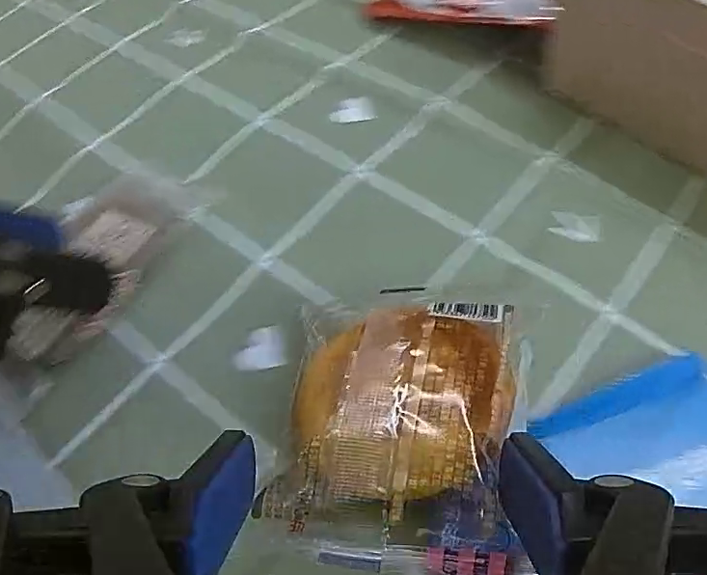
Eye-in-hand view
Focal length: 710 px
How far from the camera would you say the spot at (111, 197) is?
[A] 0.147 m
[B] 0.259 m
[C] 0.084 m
B

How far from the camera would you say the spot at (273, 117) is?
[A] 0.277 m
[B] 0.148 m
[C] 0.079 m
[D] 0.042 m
A

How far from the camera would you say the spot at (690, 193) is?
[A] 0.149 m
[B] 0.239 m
B

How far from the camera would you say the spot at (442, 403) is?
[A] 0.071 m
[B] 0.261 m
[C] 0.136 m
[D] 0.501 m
C

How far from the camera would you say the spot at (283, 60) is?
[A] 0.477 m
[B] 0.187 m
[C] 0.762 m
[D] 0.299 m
D

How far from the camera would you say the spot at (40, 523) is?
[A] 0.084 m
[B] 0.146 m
A

